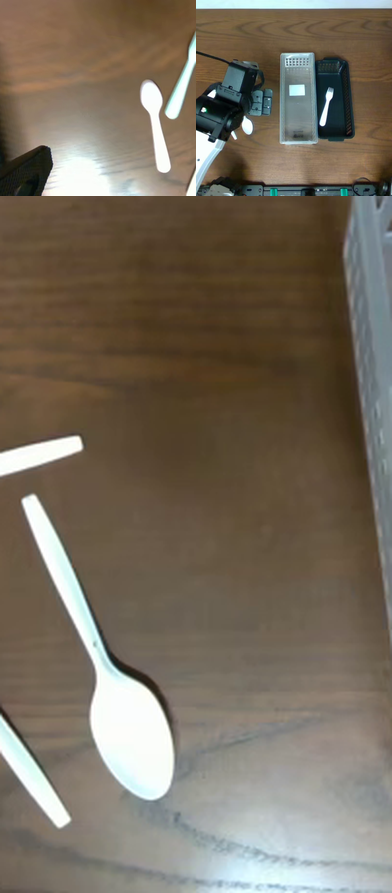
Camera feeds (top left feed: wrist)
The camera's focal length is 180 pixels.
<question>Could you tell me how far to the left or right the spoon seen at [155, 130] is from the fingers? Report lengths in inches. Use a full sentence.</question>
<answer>The off-center distance of the spoon seen at [155, 130] from the gripper centerline is 2.0 in to the right.</answer>
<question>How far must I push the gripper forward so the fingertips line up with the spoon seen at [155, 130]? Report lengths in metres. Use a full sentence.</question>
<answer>To be level with the spoon seen at [155, 130], the gripper must still advance 0.181 m.</answer>
